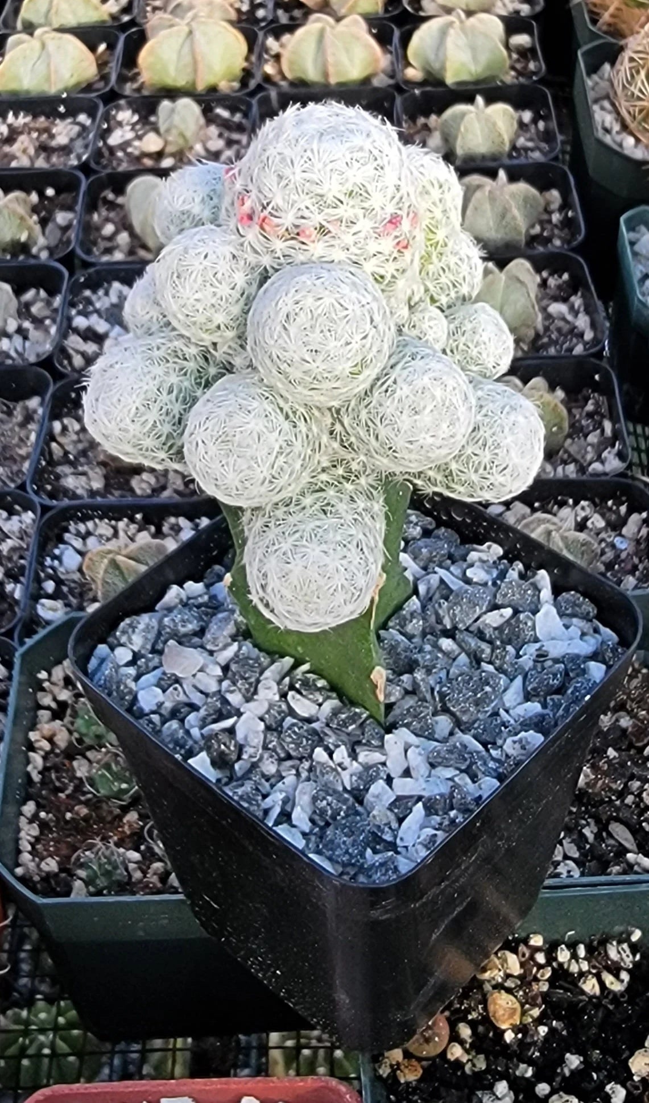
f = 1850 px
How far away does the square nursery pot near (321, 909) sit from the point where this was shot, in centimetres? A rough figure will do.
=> 31cm.
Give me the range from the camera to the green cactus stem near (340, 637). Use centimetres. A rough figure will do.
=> 33cm.
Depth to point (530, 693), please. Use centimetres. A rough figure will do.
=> 34cm.
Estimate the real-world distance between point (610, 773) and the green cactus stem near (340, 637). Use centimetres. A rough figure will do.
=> 11cm.
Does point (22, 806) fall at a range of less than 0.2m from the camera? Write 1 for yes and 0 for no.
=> 0
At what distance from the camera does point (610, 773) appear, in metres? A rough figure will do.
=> 0.41m.
